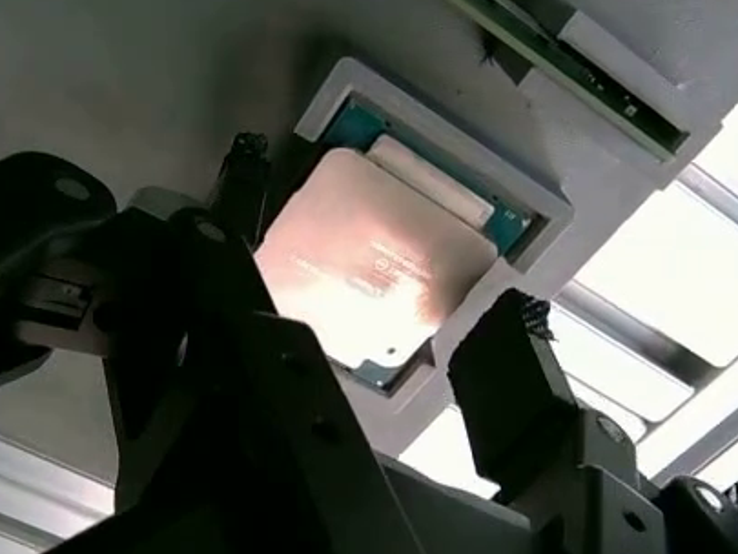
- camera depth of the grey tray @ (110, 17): 0.14 m
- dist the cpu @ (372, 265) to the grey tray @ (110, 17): 0.07 m
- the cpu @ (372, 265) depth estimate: 0.15 m
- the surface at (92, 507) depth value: 0.21 m
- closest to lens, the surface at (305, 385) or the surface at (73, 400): The surface at (305, 385)
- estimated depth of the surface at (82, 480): 0.21 m
